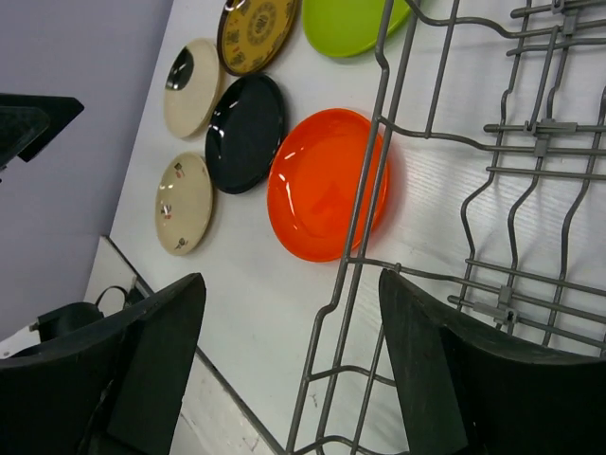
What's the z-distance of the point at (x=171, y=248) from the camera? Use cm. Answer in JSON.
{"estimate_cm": 55.9}
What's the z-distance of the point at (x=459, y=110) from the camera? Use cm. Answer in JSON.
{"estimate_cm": 29.7}
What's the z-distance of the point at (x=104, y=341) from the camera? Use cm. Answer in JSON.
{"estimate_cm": 7.9}
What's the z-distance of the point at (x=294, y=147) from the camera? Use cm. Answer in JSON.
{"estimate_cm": 40.1}
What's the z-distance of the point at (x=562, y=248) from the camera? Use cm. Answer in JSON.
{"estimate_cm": 23.9}
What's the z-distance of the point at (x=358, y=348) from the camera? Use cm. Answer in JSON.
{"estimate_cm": 34.1}
